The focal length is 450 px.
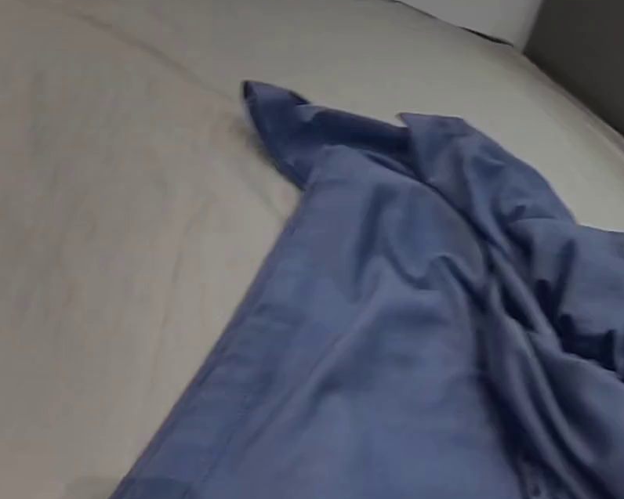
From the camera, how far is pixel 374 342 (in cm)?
18.9

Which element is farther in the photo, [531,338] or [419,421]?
[531,338]

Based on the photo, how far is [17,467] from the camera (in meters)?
0.112

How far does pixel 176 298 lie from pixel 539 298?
0.196 m

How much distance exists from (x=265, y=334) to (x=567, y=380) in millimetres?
144

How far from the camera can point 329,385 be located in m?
0.168

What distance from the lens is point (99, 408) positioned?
137 mm

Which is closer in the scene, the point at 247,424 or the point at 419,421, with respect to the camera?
the point at 247,424

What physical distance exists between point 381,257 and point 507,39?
1.450 meters

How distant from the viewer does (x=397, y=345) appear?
0.638 feet

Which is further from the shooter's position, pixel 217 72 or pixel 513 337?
pixel 217 72

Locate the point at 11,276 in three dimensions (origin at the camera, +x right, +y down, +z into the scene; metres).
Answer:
(-0.130, 0.007, 0.165)

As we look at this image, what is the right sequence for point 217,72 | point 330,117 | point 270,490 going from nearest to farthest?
point 270,490 < point 330,117 < point 217,72

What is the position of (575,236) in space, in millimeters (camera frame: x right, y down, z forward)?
(165, -14, 254)

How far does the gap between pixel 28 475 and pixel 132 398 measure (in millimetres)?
47

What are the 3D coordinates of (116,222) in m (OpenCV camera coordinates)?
(-0.096, -0.016, 0.208)

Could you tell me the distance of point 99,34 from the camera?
0.415m

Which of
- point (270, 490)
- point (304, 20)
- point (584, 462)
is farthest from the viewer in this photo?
point (304, 20)

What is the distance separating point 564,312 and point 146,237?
0.723 ft

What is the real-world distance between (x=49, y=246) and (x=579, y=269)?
0.930 ft

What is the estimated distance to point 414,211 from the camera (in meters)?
0.269

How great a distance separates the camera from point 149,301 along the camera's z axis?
0.588 feet

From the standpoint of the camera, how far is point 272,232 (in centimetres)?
23.6
